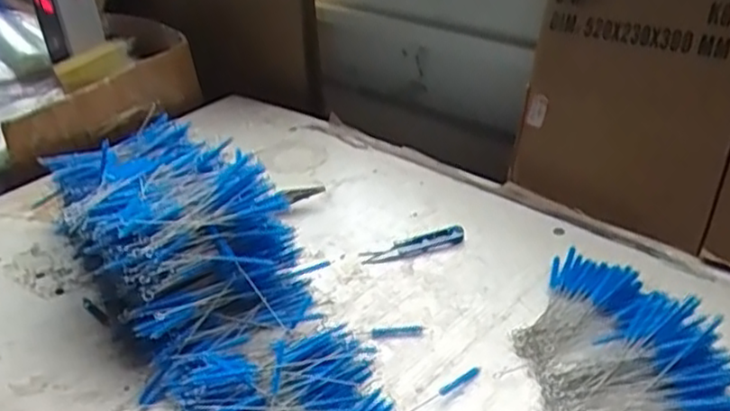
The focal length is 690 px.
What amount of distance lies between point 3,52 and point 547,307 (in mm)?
893

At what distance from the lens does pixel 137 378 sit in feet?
1.816

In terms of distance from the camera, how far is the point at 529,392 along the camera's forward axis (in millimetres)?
521

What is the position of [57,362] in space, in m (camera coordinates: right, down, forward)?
(-0.257, 0.131, 0.579)

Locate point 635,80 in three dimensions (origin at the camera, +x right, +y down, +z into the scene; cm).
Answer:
(26.6, -12.3, 68.1)

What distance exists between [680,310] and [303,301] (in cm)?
30.6

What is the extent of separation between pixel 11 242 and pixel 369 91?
0.566 meters

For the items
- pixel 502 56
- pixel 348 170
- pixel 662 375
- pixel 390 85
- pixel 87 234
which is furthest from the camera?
pixel 390 85

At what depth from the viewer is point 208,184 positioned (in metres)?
0.614

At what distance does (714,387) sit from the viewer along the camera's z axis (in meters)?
0.492

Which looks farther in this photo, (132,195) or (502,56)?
(502,56)

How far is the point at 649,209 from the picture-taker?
0.683 meters

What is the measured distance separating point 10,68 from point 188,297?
0.707 m

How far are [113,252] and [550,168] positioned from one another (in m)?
0.458

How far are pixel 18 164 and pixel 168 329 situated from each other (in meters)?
0.414

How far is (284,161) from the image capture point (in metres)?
0.837

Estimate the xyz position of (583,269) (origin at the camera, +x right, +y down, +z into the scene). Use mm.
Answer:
(195, 57, 618)

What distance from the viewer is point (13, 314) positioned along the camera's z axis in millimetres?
645

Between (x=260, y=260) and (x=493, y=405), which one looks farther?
(x=260, y=260)

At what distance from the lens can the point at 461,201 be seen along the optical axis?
0.761 m

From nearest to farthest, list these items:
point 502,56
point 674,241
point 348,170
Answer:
point 674,241 → point 348,170 → point 502,56

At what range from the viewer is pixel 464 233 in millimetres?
689

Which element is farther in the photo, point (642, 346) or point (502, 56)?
point (502, 56)
